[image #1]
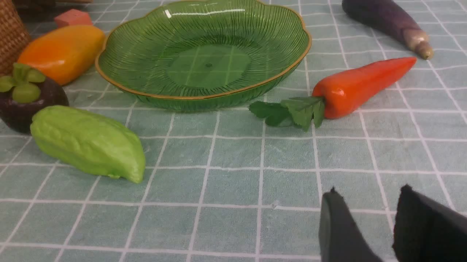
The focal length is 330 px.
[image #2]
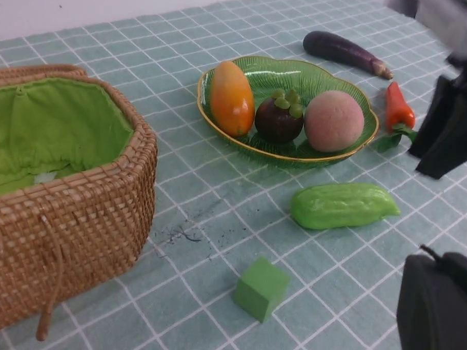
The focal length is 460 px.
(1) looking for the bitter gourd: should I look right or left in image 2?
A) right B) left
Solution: A)
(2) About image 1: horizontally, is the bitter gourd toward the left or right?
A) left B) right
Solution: A)
